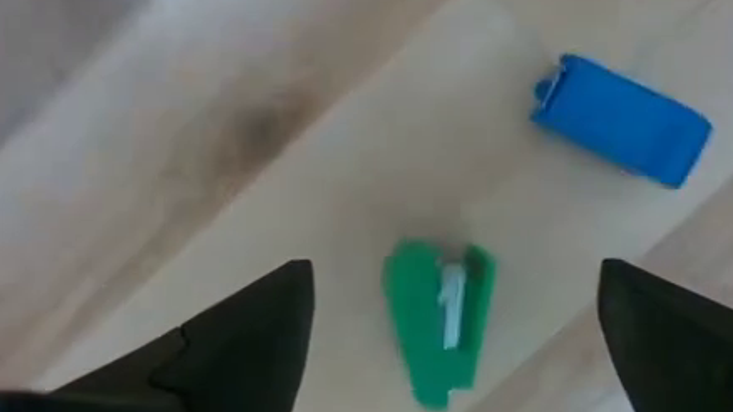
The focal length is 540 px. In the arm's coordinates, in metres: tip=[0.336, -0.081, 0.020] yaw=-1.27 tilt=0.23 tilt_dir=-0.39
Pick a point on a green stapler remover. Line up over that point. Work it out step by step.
Green stapler remover: at (439, 320)
Where the gripper would land: (439, 252)
Gap right in the image ≈ -0.001 m
Gap up in the image ≈ -0.014 m
Image right, in the arm's axes = (cos(yaw), sin(yaw)) = (cos(-1.27), sin(-1.27)) = (0.296, -0.955)
Image up, in the arm's axes = (-sin(yaw), cos(yaw)) = (0.955, 0.296)
Move = gap right × image right + gap up × image up = -0.001 × (0.296, -0.955) + (-0.014) × (0.955, 0.296) = (-0.014, -0.003) m
Target = tip + move = (0.336, -0.081) + (-0.014, -0.003) = (0.322, -0.084) m
Length of the move = √((-0.014)² + (-0.003)²) = 0.014 m
Lined up already (within 0.02 m)? 0.014 < 0.02, so yes
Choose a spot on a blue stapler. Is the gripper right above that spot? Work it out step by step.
Blue stapler: at (623, 119)
Where the gripper would land: (439, 252)
Gap right in the image ≈ 0.039 m
Gap up in the image ≈ 0.032 m
Image right, in the arm's axes = (cos(yaw), sin(yaw)) = (cos(-1.27), sin(-1.27)) = (0.296, -0.955)
Image up, in the arm's axes = (-sin(yaw), cos(yaw)) = (0.955, 0.296)
Move = gap right × image right + gap up × image up = 0.039 × (0.296, -0.955) + 0.032 × (0.955, 0.296) = (0.042, -0.028) m
Target = tip + move = (0.336, -0.081) + (0.042, -0.028) = (0.378, -0.109) m
Length of the move = √(0.042² + (-0.028)²) = 0.050 m
Lined up (within 0.02 m)? 0.050 ≥ 0.02, so no
